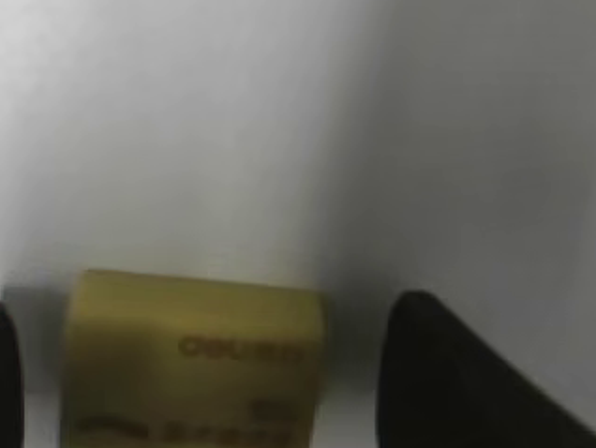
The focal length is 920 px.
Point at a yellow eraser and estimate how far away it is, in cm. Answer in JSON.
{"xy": [193, 370], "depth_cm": 10.9}
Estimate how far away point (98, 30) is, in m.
0.104
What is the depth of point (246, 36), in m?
0.104
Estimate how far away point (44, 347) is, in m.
0.120
